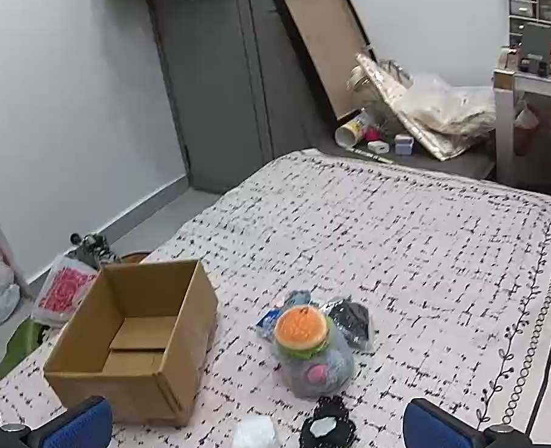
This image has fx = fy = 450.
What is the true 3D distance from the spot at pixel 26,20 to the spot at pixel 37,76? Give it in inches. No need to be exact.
About 8 in
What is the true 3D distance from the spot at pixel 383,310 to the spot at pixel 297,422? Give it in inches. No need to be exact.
About 8 in
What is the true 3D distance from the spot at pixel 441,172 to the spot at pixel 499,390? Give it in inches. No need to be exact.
About 21 in
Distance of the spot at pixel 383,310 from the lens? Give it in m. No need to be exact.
About 0.57 m
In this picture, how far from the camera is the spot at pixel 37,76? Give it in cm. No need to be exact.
About 138 cm
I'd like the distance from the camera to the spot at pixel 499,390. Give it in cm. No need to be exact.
About 43 cm
